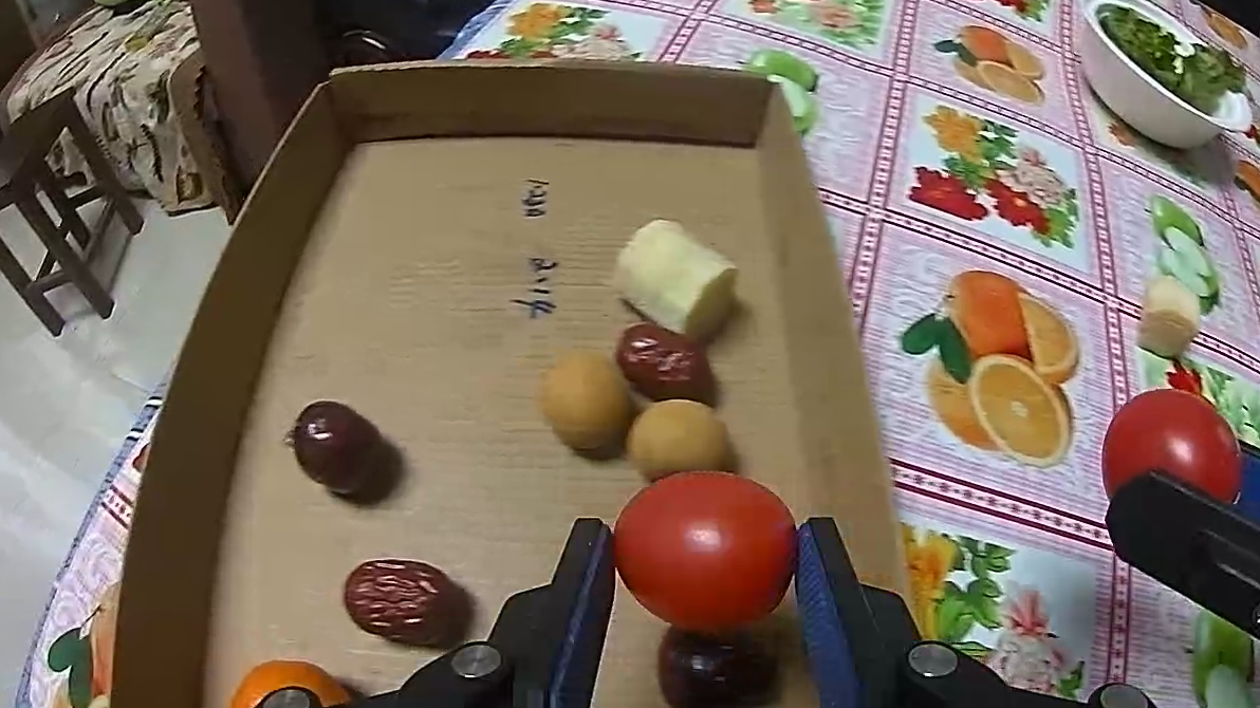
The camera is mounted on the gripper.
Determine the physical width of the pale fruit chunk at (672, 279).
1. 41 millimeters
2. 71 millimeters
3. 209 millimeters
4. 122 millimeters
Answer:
1
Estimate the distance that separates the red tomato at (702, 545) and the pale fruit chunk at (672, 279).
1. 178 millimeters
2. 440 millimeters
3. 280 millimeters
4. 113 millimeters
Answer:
4
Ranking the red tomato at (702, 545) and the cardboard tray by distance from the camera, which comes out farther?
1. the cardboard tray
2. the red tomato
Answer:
1
